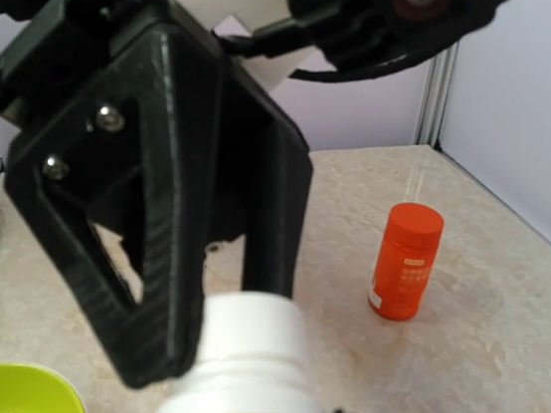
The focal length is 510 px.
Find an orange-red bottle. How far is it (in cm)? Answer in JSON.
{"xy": [414, 229], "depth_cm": 43.4}
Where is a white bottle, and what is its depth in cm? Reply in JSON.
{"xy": [249, 371], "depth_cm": 8.4}
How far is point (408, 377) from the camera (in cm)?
41.5
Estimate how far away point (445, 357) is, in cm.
43.6
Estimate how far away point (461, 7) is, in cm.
12.0
